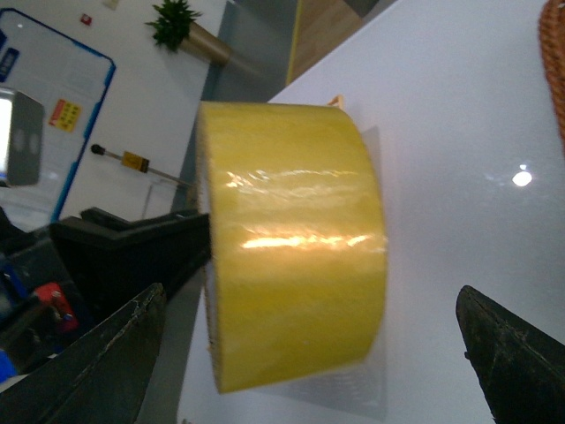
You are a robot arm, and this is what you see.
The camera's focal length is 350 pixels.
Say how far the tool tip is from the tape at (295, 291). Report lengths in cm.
0.4 centimeters
